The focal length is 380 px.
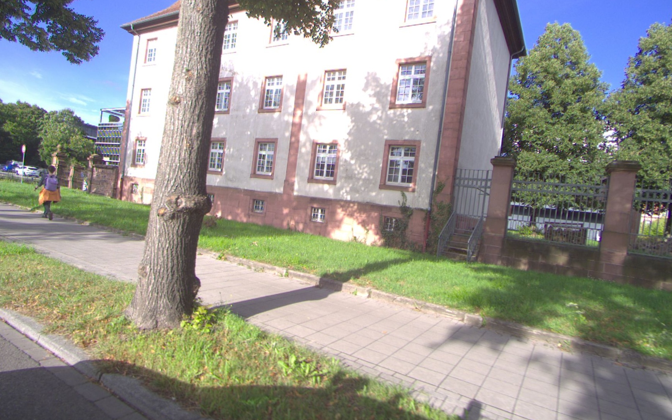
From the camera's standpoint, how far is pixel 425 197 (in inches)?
594

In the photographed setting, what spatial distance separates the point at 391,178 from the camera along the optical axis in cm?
1692

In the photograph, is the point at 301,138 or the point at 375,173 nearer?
the point at 375,173

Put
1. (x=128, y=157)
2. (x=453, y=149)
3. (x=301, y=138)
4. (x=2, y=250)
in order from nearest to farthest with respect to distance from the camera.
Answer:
(x=2, y=250), (x=453, y=149), (x=301, y=138), (x=128, y=157)

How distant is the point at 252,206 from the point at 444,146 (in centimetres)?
1018

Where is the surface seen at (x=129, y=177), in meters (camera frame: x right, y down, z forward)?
(-14.17, -2.16, 26.03)

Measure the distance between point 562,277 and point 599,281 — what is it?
0.90 meters

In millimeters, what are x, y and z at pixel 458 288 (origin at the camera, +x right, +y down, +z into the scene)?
(2321, 1432, 7192)

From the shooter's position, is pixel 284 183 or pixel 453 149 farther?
pixel 284 183

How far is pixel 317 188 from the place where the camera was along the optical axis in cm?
1777

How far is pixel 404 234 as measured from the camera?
15.4 metres

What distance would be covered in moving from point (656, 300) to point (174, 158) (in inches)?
370

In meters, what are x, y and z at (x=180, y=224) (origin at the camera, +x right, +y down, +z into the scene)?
(-1.47, 0.13, 3.60)

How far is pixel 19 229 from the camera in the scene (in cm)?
937

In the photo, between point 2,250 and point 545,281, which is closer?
point 2,250

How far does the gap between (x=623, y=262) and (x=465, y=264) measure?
4989 mm

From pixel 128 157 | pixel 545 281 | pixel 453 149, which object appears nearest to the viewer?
pixel 545 281

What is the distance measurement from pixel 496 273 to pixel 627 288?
3133 millimetres

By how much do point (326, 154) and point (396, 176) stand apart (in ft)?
16.4

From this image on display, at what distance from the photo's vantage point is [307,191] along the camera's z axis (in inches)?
711

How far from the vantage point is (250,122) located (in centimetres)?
2030

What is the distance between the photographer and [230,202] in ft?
67.8

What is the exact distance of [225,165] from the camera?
21.1m
